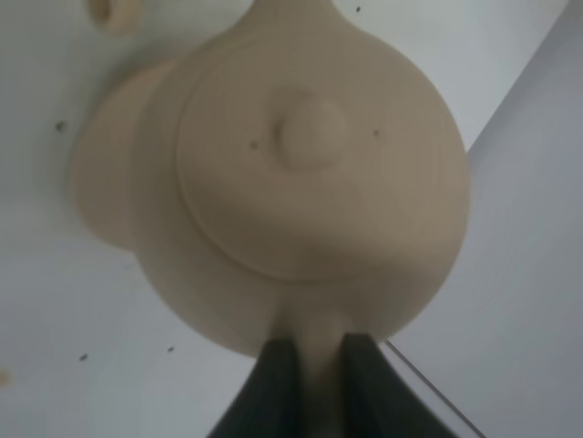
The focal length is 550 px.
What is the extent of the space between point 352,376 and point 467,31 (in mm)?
329

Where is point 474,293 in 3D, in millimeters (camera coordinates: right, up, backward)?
(151, -62, -468)

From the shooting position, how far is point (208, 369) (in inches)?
15.68

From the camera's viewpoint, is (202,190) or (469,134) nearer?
(202,190)

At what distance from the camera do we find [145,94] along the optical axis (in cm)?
24.2

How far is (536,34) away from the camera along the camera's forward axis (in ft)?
1.398

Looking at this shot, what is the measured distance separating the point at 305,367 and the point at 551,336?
1.225 ft

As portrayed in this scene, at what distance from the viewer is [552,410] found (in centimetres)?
41.4

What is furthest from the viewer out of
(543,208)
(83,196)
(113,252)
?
(543,208)

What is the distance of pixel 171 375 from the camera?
1.235 ft

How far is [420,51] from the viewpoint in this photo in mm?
353

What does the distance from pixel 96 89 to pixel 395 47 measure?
18.1 centimetres

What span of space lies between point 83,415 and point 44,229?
0.148 metres

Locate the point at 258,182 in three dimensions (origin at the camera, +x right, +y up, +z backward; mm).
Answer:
(-9, 9, -141)

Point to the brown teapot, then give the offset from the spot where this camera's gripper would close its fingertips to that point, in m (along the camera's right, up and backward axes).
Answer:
(305, 173), offset (0.001, 0.041, -0.021)

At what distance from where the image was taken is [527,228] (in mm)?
451

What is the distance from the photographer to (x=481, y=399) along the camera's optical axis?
0.450 metres

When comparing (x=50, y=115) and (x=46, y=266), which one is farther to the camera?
(x=46, y=266)
